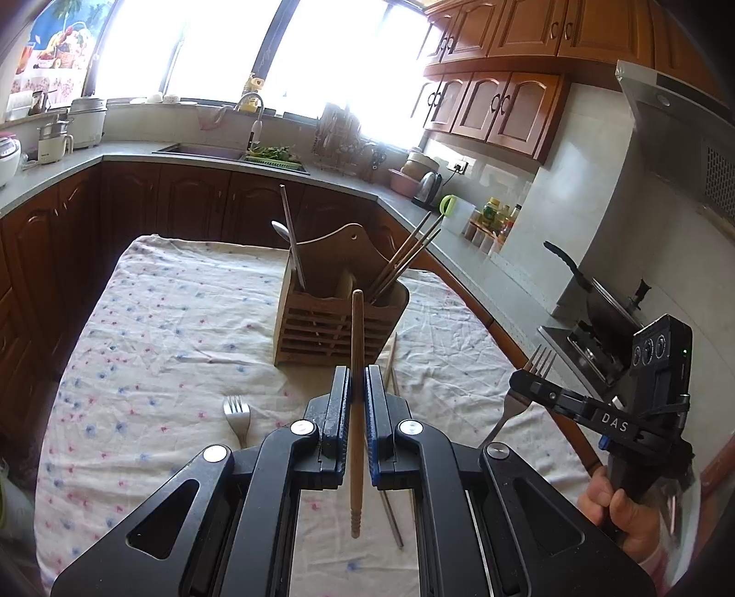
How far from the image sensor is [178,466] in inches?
7.75

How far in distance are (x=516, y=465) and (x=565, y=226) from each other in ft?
3.271

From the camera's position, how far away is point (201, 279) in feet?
1.450

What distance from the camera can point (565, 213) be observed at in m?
0.734

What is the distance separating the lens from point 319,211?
52.04 inches

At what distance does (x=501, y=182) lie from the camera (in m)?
1.270

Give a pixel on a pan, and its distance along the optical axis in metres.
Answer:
(597, 299), 0.554 metres

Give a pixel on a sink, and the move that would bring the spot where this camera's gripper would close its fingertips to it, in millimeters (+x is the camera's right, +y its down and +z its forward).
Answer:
(230, 152), offset (-710, -894, 1230)

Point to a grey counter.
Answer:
(55, 170)

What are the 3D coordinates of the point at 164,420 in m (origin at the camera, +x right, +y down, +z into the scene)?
(-0.197, 0.124, 0.228)

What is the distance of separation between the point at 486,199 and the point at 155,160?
1.674 meters

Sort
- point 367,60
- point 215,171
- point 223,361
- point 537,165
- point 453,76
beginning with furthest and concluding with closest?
point 367,60 → point 453,76 → point 215,171 → point 537,165 → point 223,361

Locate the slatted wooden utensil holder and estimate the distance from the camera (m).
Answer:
[338, 322], 0.335 m

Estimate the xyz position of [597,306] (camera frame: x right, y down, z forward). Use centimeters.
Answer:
(65.8, 1.5, 55.5)

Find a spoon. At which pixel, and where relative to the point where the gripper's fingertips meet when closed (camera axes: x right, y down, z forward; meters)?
(283, 232), offset (-0.082, -0.115, 0.186)

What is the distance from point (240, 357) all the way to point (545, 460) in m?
0.501

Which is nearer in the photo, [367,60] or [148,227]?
[148,227]

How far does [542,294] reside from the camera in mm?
818

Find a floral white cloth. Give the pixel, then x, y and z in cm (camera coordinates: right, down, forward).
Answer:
[161,322], at (-27.0, 2.9, 33.2)

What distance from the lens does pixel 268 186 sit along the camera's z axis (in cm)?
117.9

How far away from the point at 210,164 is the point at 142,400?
113.3 cm

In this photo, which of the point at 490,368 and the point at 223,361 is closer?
the point at 223,361

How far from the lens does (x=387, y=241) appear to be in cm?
122.1
